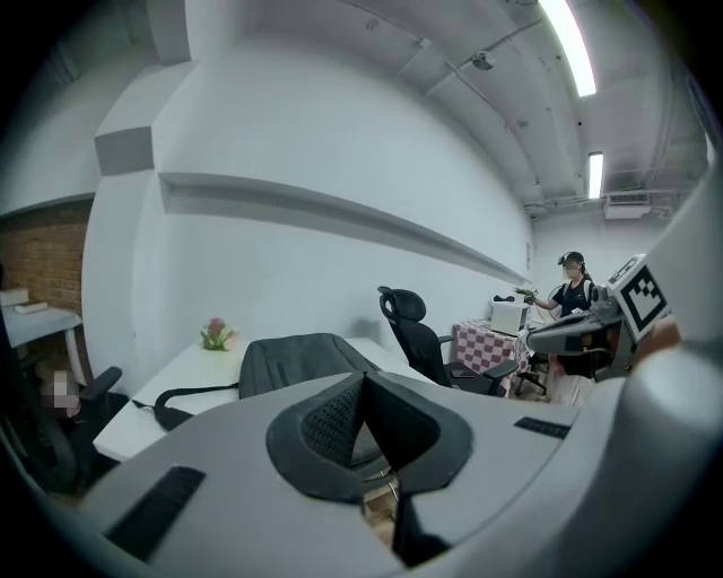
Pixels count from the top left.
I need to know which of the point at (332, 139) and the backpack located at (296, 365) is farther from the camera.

Of the point at (332, 139) and the backpack located at (296, 365), the more distant from the viewpoint is the point at (332, 139).

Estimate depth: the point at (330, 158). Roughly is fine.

The depth of the point at (330, 158) is 77 centimeters.

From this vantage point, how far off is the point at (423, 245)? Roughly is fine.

The distance between the lens and the point at (423, 245) is 133 centimeters.

